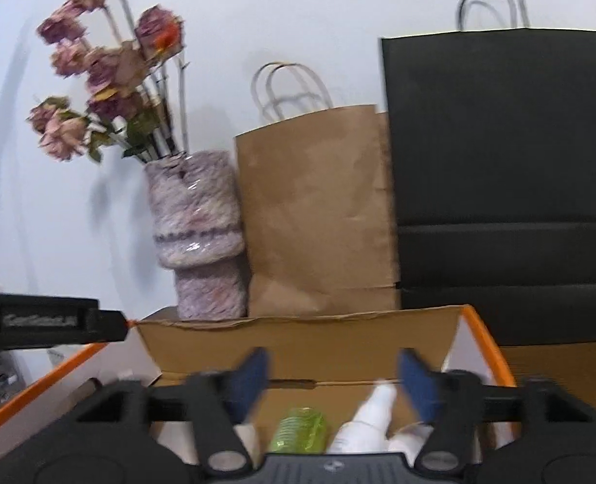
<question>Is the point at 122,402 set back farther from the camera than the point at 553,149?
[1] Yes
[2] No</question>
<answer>2</answer>
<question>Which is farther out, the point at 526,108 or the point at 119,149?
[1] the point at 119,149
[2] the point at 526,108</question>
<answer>1</answer>
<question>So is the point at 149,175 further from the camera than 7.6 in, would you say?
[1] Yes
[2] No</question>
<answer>1</answer>
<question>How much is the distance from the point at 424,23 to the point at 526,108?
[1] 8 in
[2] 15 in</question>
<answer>1</answer>
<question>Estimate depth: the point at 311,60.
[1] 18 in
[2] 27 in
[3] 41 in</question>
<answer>1</answer>
